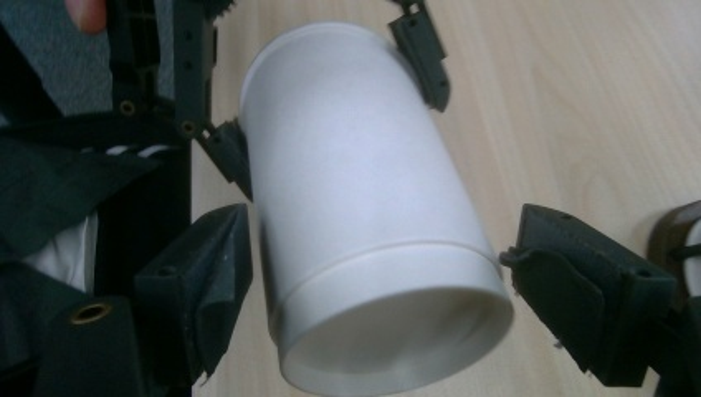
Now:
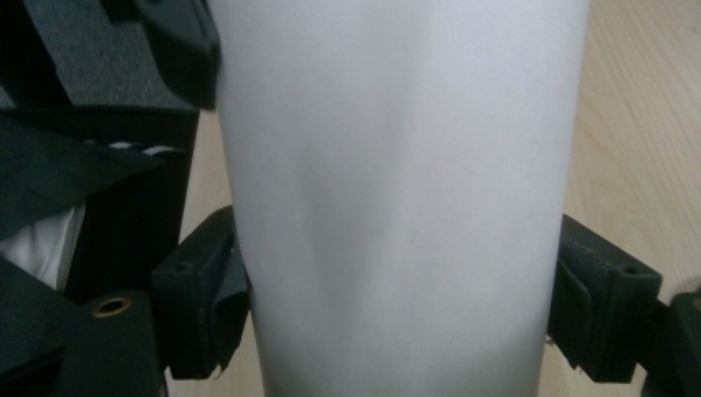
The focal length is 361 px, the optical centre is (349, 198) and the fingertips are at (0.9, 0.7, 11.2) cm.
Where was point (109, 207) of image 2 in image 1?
[120, 210]
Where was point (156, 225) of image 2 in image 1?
[165, 223]
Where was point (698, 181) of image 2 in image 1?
[657, 123]
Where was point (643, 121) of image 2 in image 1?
[606, 72]
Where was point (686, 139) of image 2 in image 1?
[646, 84]
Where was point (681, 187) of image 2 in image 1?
[641, 132]
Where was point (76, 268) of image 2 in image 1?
[100, 270]
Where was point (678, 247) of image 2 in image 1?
[638, 187]
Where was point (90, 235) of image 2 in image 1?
[106, 238]
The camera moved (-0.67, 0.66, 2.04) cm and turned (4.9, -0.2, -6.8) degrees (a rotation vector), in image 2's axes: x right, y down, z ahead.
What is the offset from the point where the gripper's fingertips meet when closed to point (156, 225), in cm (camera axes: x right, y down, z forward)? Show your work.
Same point in image 1: (165, 223)
Lens distortion: small
Without the rotation = (165, 223) rotated by (-4.9, 0.2, 6.8) degrees = (162, 232)
Disparity in y = 232 − 225 = 7 px, too small to triangulate
Depth by eye ≈ 27.7 cm
Right of the camera ≈ -15.0 cm
Down from the camera ≈ 2.1 cm
From the fingertips = (right, down, depth) − fingertips = (-15.0, 2.1, 27.7) − (0.9, 0.7, 11.2) = (-15.9, 1.4, 16.5) cm
Between the fingers? no
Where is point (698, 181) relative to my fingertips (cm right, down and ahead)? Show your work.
Same point in image 1: (657, 123)
Lens distortion: small
Without the rotation = (657, 123) rotated by (-4.9, 0.2, 6.8) degrees = (661, 191)
Disparity in x = 661 − 698 = -37 px
Pixels from centre = 661 − 349 = 312 px
Depth = (focal length × move right − pixels from centre × move ahead) / disparity = (361 × (-0.67) − 312 × 2.04) / (-37) = (-241.87 − 636.48) / (-37) = -878.35 / (-37) = 23.7 cm
Right of the camera ≈ 23.1 cm
Down from the camera ≈ -1.1 cm
From the fingertips = (right, down, depth) − fingertips = (23.1, -1.1, 23.7) − (0.9, 0.7, 11.2) = (22.2, -1.8, 12.5) cm
Between the fingers? no
